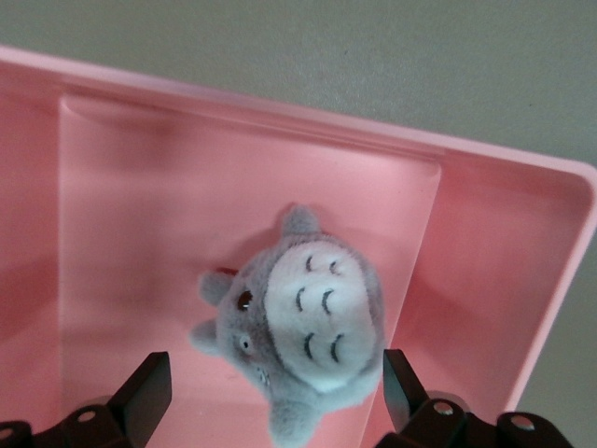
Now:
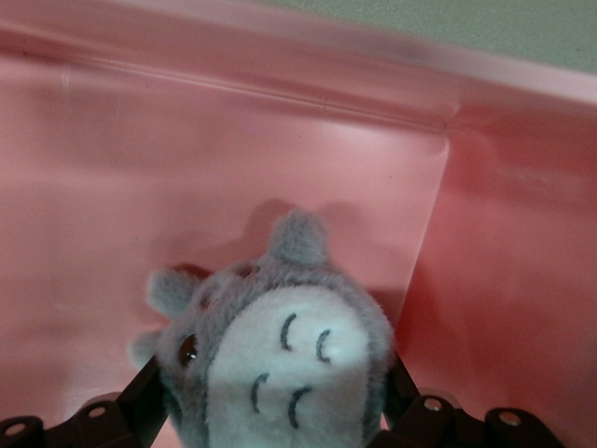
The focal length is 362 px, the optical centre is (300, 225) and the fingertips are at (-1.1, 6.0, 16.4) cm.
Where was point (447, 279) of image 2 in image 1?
[444, 264]
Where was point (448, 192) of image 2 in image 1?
[442, 202]
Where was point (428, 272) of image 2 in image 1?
[428, 258]
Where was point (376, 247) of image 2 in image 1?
[389, 241]
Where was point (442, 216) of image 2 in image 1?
[437, 218]
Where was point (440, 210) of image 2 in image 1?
[436, 215]
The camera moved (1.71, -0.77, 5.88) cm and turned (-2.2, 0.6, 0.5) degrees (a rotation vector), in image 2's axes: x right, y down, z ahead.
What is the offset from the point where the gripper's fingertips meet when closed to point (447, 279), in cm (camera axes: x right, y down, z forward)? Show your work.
Match in image 1: (444, 264)
Lens distortion: small
With the camera's turn undone = (444, 264) rotated by (2.2, -0.6, -0.5) degrees = (439, 249)
Disparity in y = 249 - 279 = -30 px
Pixels from centre = 249 - 225 = 24 px
Depth = (focal length * move down - pixels from centre * move ahead) / disparity = (362 * (-0.77) - 24 * 5.88) / (-30) = (-278.74 - 141.12) / (-30) = -419.86 / (-30) = 14.0 cm
Right of the camera = (x - centre x) * depth / focal length = (447 - 300) * 14.0 / 362 = 5.7 cm
Down from the camera = (y - centre y) * depth / focal length = (279 - 225) * 14.0 / 362 = 2.1 cm
From the fingertips = (right, down, depth) - fingertips = (5.7, 2.1, 14.0) - (-1.1, 6.0, 16.4) = (6.8, -3.9, -2.4) cm
Is that point where the fingertips would close? no
